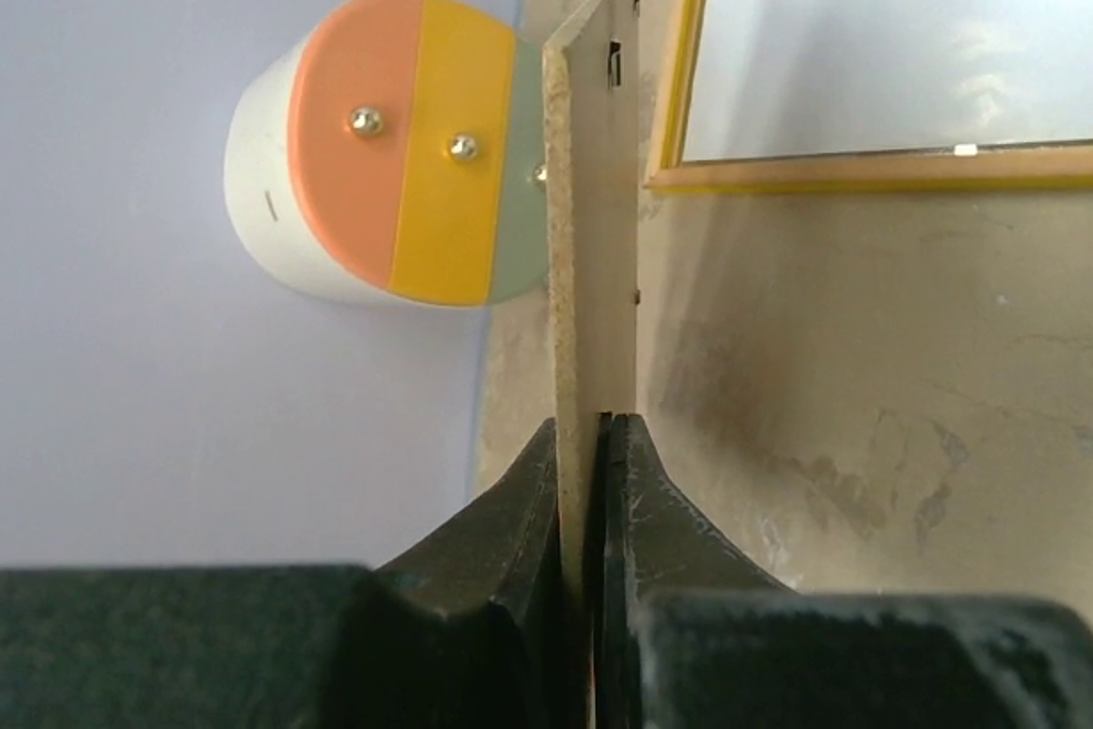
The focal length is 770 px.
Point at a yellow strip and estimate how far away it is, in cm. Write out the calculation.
Location: (450, 191)
Opposite edges: (437, 302), (473, 9)
Apparent span = sqrt((473 - 437)^2 + (302 - 9)^2) = 295 px
Real span: about 22.4 cm
Distance = focal length * real span / apparent span = 770 * 22.4 / 295 = 58.5 cm
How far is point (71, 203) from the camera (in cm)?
54.6
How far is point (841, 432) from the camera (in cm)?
47.4
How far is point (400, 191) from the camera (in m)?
0.538
